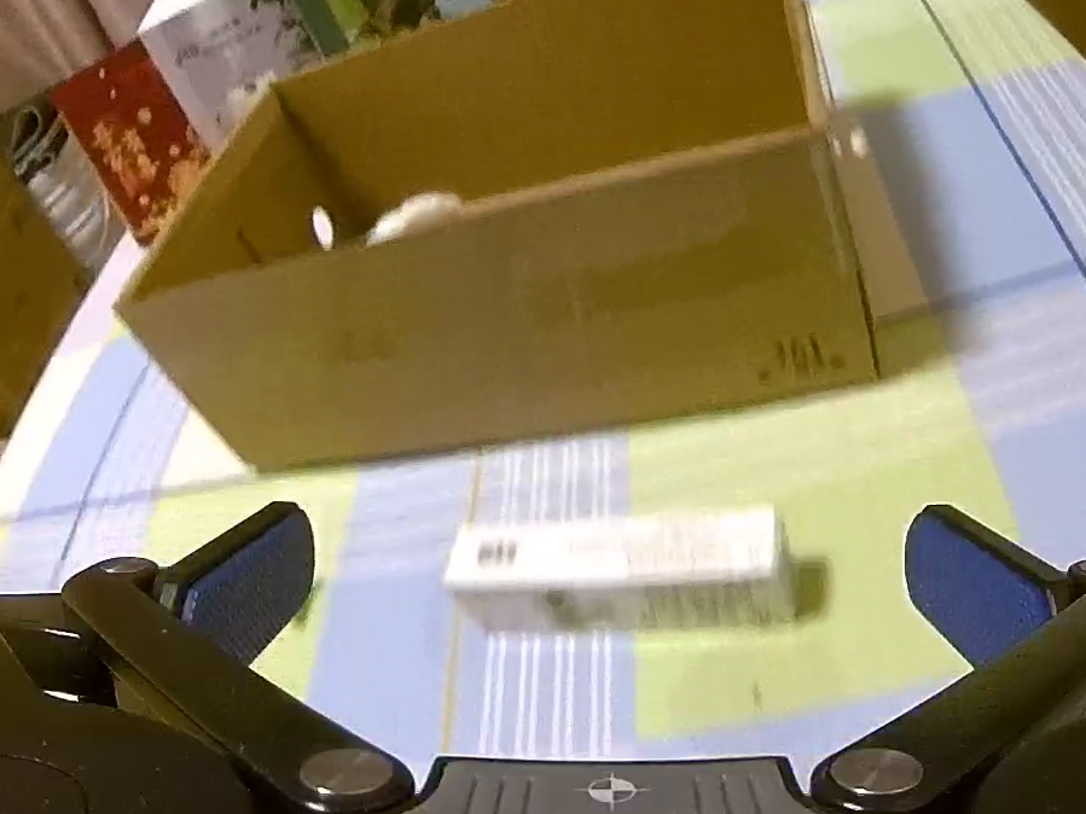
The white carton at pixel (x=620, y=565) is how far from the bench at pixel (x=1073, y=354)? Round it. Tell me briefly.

Roughly 8 inches in a straight line.

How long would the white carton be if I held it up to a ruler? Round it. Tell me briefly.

5 inches or so.

